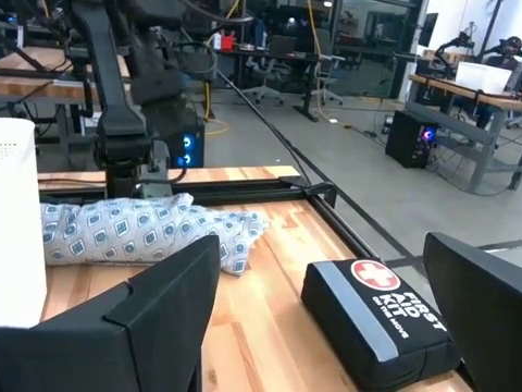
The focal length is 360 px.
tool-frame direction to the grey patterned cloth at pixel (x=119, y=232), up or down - Down
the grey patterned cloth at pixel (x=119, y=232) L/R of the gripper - Left
